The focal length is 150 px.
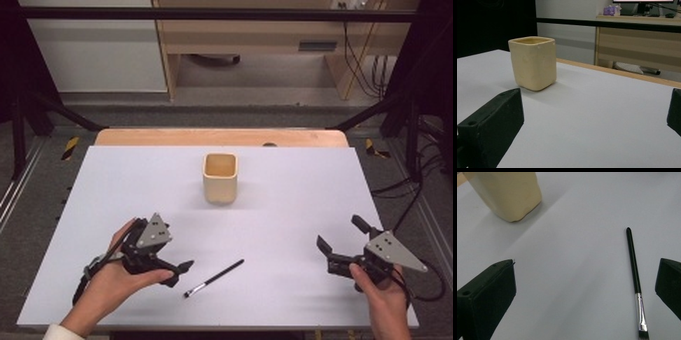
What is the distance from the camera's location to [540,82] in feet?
1.129

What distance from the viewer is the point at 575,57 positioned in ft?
5.630

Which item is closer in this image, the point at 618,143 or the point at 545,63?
the point at 618,143

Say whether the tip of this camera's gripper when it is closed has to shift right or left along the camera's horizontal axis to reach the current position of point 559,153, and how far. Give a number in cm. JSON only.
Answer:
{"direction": "left", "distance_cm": 3.0}

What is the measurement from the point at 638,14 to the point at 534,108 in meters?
1.674

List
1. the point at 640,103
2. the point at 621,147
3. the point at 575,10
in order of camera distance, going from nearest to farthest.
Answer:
the point at 621,147 < the point at 640,103 < the point at 575,10

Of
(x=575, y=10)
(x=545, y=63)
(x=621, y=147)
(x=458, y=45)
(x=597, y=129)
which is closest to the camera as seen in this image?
(x=621, y=147)

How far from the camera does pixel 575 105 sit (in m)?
0.303

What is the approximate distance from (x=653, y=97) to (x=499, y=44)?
144.9 centimetres

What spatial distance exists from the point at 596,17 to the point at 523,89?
126.9 centimetres

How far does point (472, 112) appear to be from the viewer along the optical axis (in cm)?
29.3

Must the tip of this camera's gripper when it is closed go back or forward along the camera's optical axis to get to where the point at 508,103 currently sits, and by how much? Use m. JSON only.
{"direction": "back", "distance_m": 0.034}

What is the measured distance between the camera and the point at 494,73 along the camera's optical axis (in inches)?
18.06

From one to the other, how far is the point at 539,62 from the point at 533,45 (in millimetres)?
38

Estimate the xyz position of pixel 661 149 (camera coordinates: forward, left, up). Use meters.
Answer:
(0.199, -0.127, -0.091)

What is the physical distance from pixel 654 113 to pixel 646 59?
123.8 cm

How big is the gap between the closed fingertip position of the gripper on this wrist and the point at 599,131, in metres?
0.145

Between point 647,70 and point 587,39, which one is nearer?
point 587,39

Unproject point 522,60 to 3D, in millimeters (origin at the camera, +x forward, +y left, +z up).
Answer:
(327, 97, 49)

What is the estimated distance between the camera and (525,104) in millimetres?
310

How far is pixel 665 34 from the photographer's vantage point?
3.835 feet

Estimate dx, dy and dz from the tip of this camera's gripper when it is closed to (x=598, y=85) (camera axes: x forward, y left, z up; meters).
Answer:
(0.271, -0.056, 0.004)

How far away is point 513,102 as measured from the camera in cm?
8.2

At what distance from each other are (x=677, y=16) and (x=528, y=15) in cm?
134.9

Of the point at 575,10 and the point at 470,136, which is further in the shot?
the point at 575,10

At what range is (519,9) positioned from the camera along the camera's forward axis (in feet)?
4.774

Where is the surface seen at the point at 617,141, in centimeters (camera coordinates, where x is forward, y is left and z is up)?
(21.7, -7.1, -8.4)
